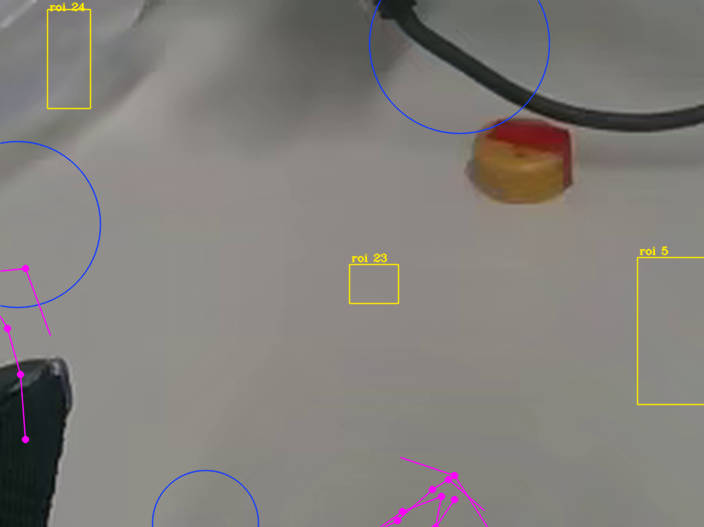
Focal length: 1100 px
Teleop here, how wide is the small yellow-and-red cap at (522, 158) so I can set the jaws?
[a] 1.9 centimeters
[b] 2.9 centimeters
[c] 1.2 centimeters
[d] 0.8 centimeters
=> b
